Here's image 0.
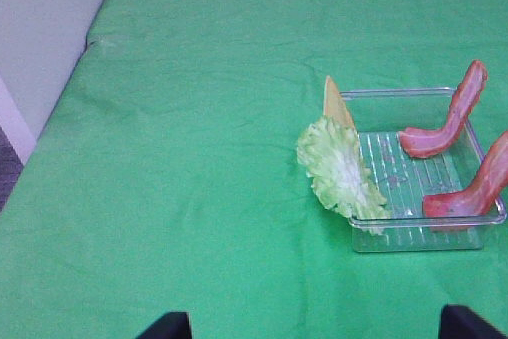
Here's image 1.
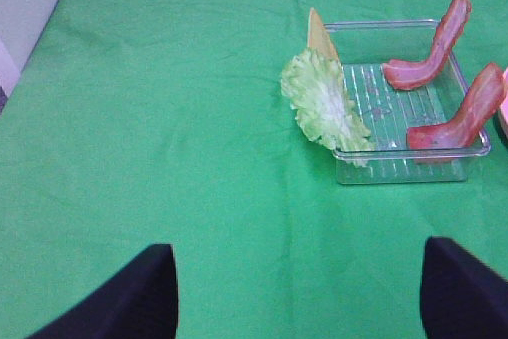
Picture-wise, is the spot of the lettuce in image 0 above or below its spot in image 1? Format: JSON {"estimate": "below"}
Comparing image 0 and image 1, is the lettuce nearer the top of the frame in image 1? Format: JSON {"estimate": "yes"}
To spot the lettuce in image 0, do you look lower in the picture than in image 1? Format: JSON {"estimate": "yes"}
